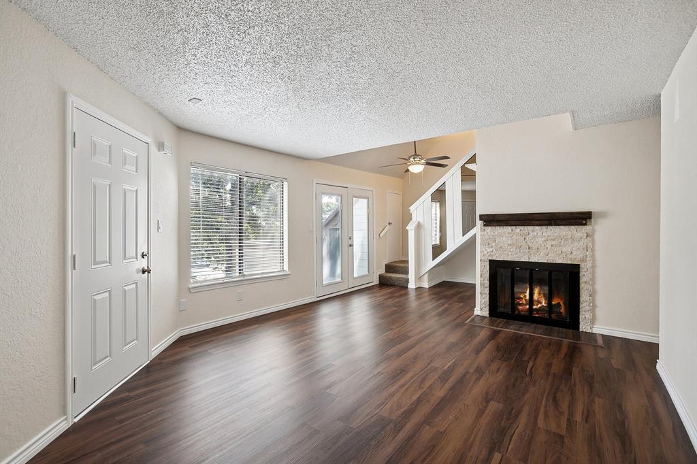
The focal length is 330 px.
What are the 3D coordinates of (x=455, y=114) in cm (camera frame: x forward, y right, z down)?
(334, 108, -119)

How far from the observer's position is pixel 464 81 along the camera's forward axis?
2600 mm

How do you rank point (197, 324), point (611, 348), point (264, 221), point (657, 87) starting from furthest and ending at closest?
point (264, 221), point (197, 324), point (611, 348), point (657, 87)

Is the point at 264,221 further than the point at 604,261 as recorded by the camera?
Yes

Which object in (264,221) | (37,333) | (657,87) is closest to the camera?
(37,333)

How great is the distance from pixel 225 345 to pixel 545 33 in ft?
12.6

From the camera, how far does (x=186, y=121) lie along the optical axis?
361 cm

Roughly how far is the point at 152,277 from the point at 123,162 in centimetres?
118

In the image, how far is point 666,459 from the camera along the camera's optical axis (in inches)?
69.5

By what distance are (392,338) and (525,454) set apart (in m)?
2.01

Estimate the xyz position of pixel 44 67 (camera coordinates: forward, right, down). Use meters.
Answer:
(1.95, -1.81, -0.98)

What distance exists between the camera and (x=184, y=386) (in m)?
2.66

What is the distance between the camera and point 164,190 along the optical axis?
3.54 meters

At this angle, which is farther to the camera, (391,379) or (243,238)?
(243,238)

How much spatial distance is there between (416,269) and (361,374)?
4.27 meters

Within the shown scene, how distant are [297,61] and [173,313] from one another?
309 centimetres

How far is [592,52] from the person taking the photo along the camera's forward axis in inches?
84.8

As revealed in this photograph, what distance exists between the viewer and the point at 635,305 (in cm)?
363

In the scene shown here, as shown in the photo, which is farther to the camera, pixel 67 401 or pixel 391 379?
pixel 391 379

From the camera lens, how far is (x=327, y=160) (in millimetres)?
5941

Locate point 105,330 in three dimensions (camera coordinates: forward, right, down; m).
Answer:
(2.55, -1.89, 0.77)

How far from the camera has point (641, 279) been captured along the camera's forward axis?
360cm

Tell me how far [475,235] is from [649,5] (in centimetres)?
417
